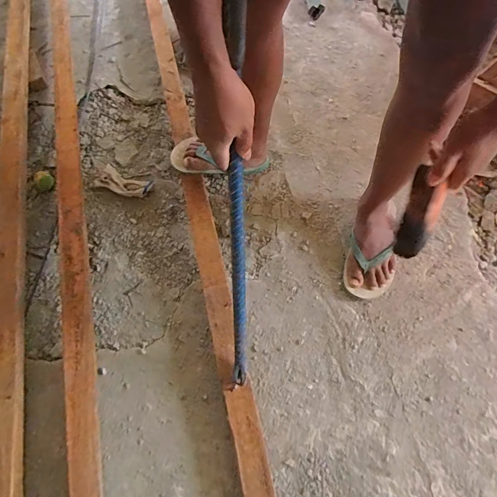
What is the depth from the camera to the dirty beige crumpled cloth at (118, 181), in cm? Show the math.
Opposite edges: (97, 170), (150, 191)
Physical span across the view ≈ 16.1 cm
Span in the image = √((150 − 97)² + (191 − 170)²) = 57 px
Focal length ≈ 360 px
Depth = focal length × physical span / span in the image = 360 × 16.1 / 57 = 101.7 cm
